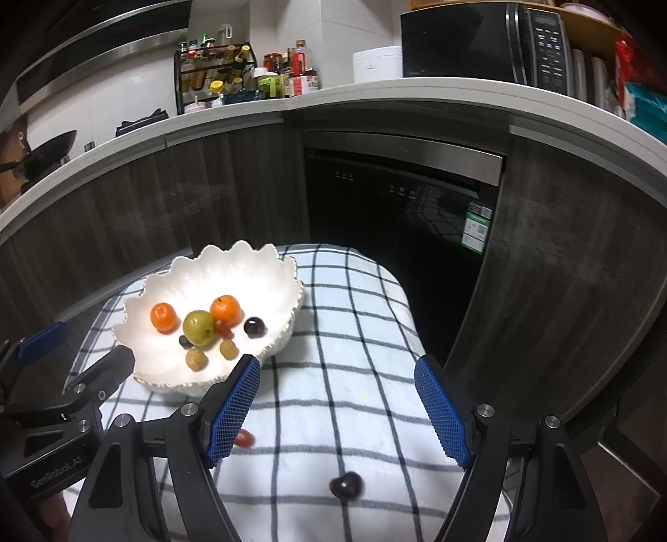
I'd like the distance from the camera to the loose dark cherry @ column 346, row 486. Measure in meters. 0.164 meters
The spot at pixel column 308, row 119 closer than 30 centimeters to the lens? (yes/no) no
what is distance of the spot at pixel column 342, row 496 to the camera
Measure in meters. 0.161 meters
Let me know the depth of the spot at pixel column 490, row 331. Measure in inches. 17.1 inches
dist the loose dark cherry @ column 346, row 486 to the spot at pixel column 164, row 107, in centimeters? 137.7 centimeters
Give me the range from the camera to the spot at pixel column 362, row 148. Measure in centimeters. 51.8 centimeters
